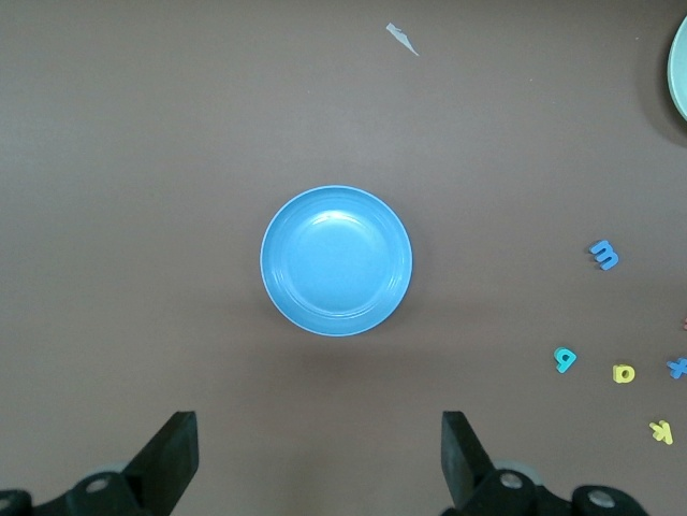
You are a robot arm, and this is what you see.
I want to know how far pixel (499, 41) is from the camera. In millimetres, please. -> 526
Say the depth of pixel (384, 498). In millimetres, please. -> 605
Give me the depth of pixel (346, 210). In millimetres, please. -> 552
